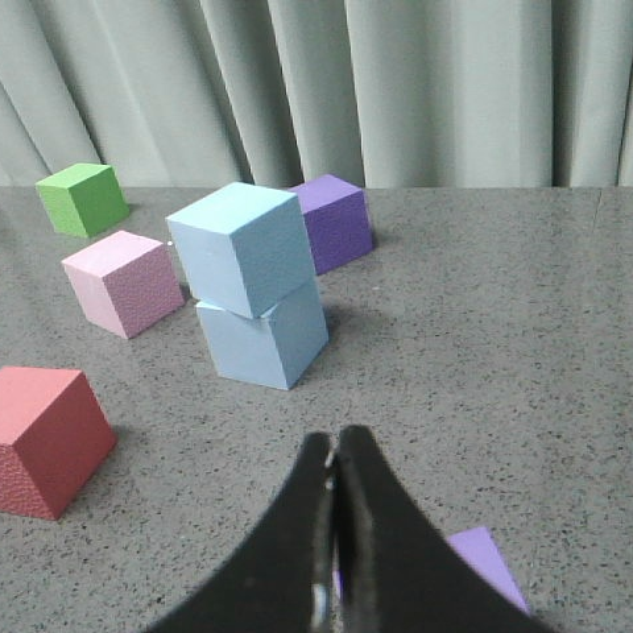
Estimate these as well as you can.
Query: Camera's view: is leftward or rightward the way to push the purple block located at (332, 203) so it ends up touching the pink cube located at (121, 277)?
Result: leftward
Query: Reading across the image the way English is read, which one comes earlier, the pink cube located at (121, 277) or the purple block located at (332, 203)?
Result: the pink cube
